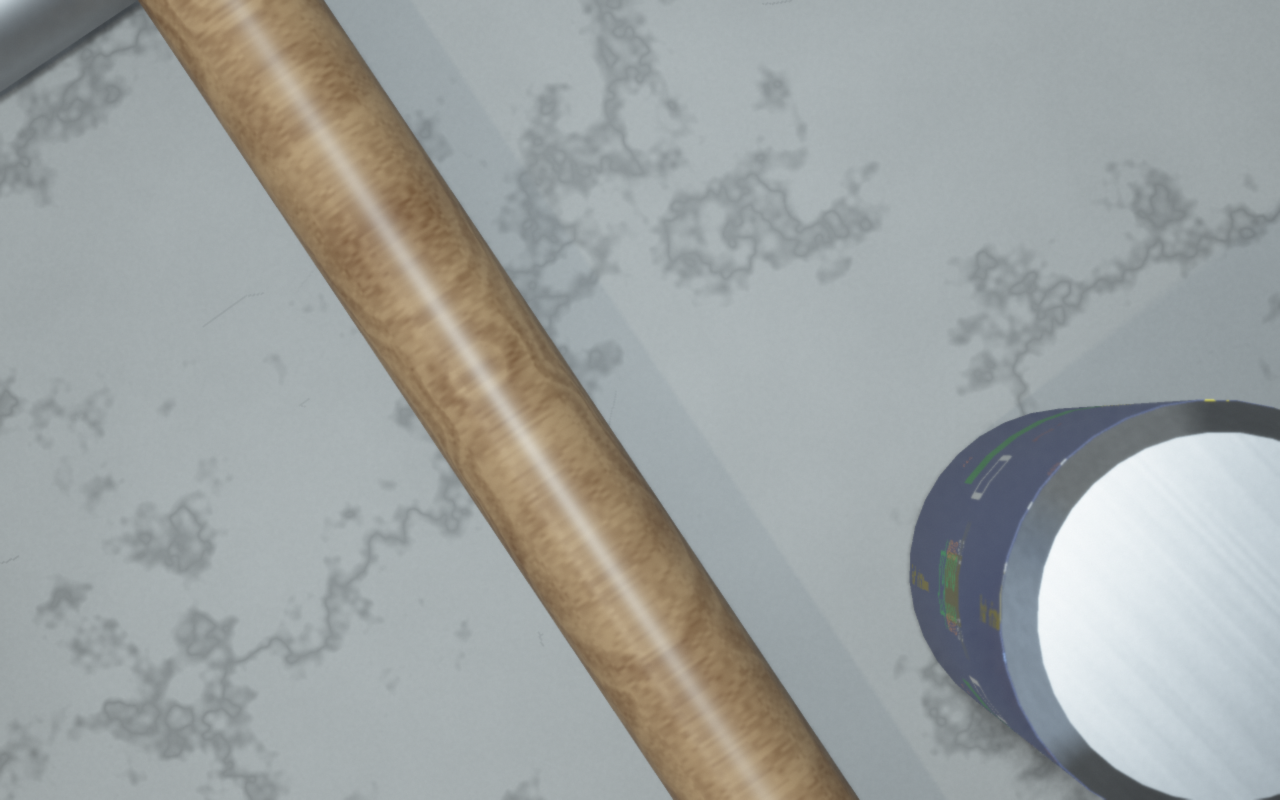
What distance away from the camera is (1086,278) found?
50.1cm

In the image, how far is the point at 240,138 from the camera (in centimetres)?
48.2

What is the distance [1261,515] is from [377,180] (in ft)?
0.549

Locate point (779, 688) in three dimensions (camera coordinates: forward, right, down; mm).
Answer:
(484, 22, 46)

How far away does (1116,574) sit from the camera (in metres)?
0.367

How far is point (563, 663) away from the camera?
50.1 centimetres

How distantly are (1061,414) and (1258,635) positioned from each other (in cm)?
8.7

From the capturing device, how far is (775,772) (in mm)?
476

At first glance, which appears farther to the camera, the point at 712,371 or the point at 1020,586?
the point at 712,371

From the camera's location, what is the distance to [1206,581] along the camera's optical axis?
36.7cm

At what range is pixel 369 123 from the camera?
479 mm

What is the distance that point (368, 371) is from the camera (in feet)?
1.644

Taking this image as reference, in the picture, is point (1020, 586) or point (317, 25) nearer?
point (1020, 586)

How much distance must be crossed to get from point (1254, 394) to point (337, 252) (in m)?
0.153

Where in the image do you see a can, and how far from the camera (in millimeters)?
(1117, 592), 367 millimeters

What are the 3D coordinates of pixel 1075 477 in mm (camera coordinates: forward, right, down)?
(369, 53, 9)
